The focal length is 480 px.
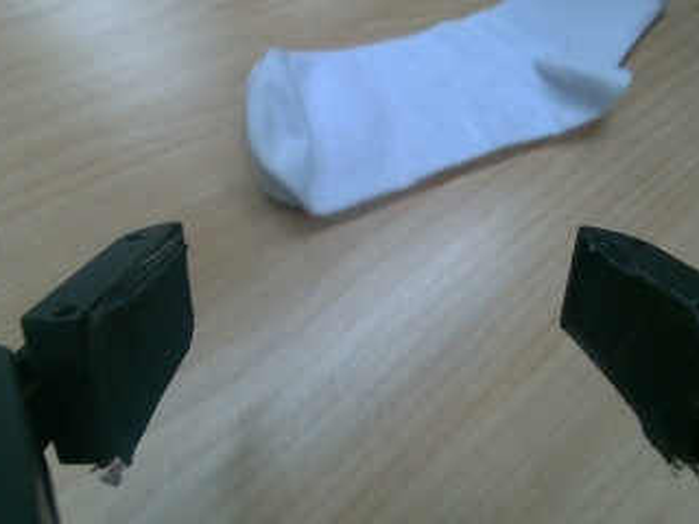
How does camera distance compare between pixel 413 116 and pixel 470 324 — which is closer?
pixel 470 324

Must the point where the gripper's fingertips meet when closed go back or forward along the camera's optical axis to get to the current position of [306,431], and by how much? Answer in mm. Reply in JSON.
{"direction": "forward", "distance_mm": 38}

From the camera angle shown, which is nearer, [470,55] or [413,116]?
[413,116]

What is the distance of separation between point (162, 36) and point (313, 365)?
18.6 cm

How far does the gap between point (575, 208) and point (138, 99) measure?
199mm

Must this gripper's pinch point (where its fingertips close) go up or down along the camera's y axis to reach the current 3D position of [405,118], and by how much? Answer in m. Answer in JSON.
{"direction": "up", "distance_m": 0.065}

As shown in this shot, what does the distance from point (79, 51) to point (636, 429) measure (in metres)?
0.284

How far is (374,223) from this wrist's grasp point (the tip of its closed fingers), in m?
0.080

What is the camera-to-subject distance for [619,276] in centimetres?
8.4

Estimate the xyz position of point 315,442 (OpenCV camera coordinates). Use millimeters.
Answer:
(-11, 56, 148)

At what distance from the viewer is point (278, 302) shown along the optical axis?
0.558 ft

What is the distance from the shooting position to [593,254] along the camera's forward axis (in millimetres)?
90

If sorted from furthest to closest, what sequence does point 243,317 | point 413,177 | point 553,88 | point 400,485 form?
point 553,88 → point 413,177 → point 243,317 → point 400,485

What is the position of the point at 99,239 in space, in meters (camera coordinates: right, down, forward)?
(-0.094, -0.009, 0.176)

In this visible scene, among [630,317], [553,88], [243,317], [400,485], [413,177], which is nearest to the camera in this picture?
[630,317]

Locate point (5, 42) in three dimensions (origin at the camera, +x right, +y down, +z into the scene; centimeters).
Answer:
(-16.5, -10.5, 22.5)

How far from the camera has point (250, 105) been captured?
18.0cm

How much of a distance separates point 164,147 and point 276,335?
3.86 inches

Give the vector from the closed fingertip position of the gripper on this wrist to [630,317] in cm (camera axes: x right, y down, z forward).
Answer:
(3.9, 0.8, -3.0)

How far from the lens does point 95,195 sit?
18.5 cm

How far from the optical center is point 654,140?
22.7cm

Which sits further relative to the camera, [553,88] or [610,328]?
[553,88]

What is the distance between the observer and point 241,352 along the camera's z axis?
160 millimetres

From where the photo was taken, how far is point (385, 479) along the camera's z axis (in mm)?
145

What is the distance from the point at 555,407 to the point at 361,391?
6.6 cm

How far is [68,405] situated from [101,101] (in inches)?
7.26

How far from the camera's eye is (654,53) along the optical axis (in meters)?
0.263
